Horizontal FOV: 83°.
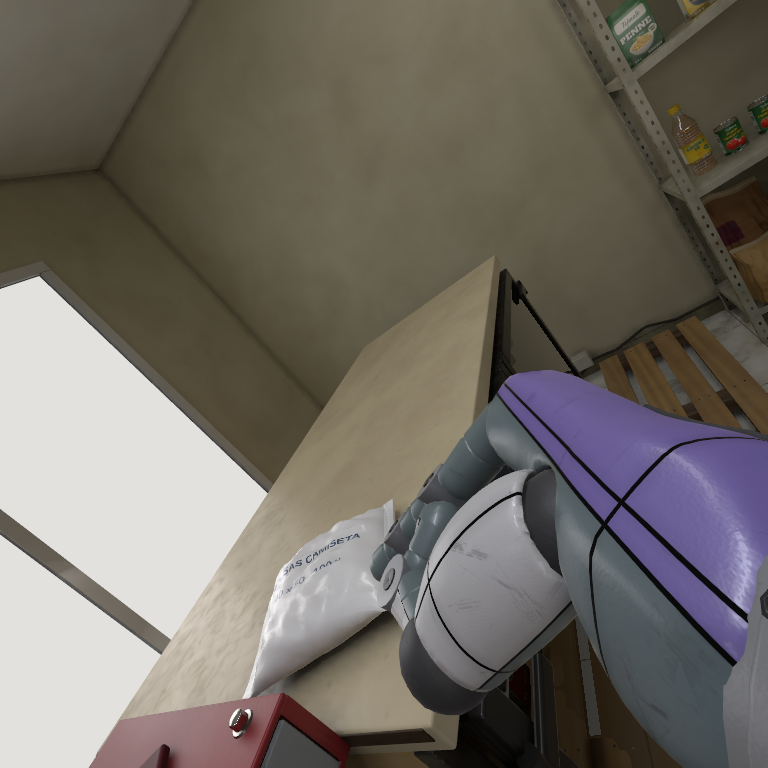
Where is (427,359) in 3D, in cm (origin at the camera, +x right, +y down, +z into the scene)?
(11.9, -6.7, 118.6)

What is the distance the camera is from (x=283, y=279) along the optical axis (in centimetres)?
265.5

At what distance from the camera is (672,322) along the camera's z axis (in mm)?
2213

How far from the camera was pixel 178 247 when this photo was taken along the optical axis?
2725 mm

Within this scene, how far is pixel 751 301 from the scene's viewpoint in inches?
67.82

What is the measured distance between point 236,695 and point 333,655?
0.181m

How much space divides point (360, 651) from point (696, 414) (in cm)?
169.4

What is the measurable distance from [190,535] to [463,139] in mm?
2234

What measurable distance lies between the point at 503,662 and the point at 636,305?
253.2 centimetres

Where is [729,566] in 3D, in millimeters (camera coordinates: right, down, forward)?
(40, 21, 50)

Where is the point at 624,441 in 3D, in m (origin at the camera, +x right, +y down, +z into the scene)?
(0.040, 0.010, 0.072)

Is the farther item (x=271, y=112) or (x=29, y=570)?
(x=271, y=112)

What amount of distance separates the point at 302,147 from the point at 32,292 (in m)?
1.448

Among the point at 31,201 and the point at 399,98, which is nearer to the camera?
the point at 399,98

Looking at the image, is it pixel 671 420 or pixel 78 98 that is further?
pixel 78 98

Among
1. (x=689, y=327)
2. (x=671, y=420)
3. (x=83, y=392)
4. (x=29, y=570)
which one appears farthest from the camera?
(x=689, y=327)

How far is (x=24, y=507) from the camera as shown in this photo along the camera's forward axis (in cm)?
157.0

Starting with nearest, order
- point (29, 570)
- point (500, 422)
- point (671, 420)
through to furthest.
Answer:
1. point (671, 420)
2. point (500, 422)
3. point (29, 570)

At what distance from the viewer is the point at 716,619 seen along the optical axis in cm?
4.8

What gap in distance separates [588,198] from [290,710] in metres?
2.276

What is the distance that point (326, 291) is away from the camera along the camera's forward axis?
2.624m

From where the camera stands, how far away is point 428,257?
2.367 metres

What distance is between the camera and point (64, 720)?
1.392 metres
